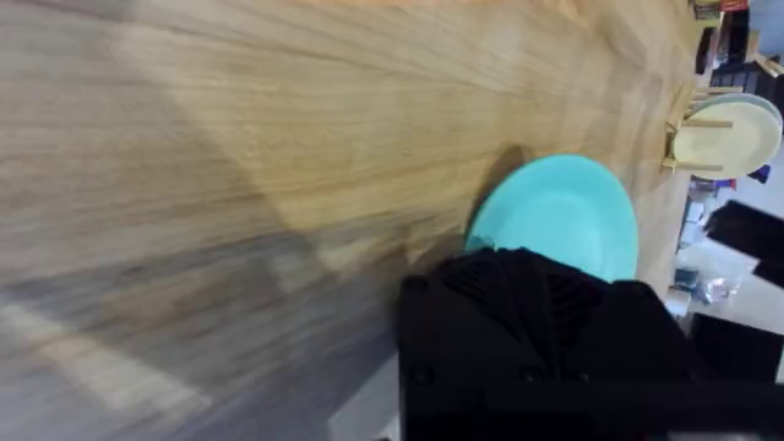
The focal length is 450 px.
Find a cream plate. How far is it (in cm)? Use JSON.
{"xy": [723, 132], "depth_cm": 59.1}
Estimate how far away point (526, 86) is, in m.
0.222
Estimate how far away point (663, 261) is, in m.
0.876
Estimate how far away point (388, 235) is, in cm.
15.5
